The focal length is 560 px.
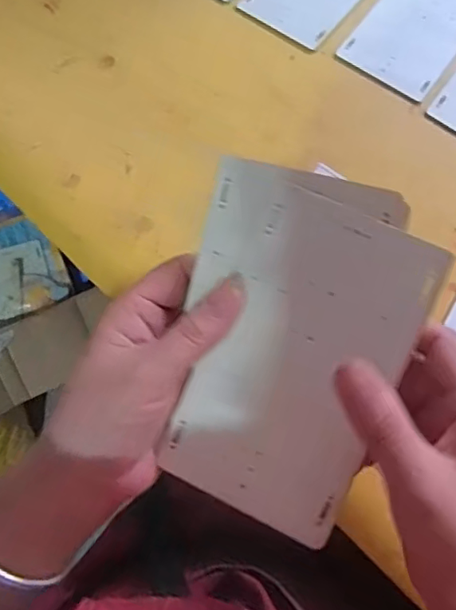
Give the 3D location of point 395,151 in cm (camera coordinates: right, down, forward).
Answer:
(15.7, -14.5, 51.1)

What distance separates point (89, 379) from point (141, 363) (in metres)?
0.031

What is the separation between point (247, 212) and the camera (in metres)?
0.301

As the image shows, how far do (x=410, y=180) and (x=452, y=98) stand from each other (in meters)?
0.106

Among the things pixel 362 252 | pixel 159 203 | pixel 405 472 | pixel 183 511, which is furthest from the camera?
pixel 183 511

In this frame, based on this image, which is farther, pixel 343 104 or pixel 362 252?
pixel 343 104

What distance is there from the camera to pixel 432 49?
21.46 inches

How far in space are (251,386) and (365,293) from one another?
79mm

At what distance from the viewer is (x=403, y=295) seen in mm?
290

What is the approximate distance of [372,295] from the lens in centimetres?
29.3

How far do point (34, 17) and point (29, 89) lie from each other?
0.313 feet

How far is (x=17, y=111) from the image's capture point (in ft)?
1.694

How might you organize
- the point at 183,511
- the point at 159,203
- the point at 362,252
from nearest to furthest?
the point at 362,252 → the point at 159,203 → the point at 183,511

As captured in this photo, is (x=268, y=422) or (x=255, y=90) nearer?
(x=268, y=422)

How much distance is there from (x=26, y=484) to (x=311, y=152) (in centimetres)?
36.6

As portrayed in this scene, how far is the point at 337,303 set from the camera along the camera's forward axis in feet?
0.970

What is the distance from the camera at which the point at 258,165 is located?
298 millimetres

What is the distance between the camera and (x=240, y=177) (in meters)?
0.300

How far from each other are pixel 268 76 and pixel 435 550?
0.442 metres

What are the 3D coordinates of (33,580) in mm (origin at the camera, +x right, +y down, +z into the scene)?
(-103, 145, 323)

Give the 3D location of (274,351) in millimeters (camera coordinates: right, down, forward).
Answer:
(25, 23, 303)

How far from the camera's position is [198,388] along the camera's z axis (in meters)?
0.317

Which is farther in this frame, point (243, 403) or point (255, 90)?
point (255, 90)
